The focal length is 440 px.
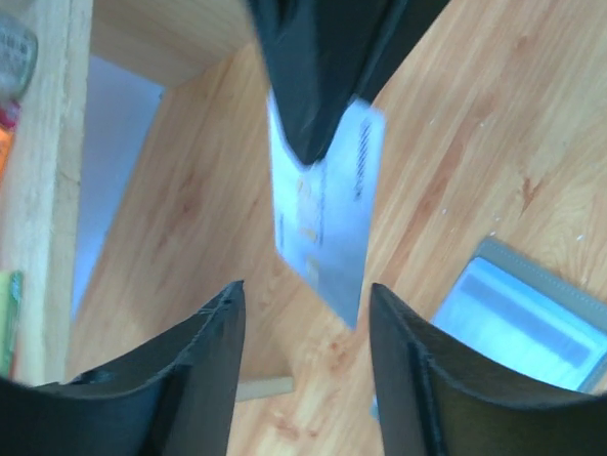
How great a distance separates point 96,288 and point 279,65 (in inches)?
24.70

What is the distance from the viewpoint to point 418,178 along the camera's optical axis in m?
0.35

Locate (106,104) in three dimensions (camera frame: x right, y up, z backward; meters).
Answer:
(-0.257, 0.162, -0.585)

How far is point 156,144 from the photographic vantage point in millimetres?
613

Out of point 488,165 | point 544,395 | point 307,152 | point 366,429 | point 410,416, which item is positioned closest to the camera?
point 544,395

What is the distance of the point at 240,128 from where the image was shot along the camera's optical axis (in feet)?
1.65

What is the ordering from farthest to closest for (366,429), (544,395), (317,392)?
(317,392) → (366,429) → (544,395)

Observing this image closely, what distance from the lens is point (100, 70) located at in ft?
1.84

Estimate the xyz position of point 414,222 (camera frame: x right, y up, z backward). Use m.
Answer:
(0.087, 0.004, -0.348)

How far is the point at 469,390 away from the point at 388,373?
0.05 meters

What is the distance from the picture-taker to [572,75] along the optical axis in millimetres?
292

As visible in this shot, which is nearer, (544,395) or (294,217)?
(544,395)

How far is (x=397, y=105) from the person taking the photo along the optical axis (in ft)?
1.23

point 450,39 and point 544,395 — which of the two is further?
point 450,39

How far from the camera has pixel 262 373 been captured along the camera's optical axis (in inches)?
16.60

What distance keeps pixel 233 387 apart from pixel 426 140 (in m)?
0.28

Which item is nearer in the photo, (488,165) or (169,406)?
(169,406)

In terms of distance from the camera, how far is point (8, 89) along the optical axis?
12.69 inches

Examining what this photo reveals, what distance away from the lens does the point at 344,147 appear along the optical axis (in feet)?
0.41

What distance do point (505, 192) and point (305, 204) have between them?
0.21 metres

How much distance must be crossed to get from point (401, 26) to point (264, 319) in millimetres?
362

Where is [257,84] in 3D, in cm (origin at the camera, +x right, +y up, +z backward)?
(-5.1, 15.9, -49.6)

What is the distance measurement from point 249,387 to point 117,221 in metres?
0.39
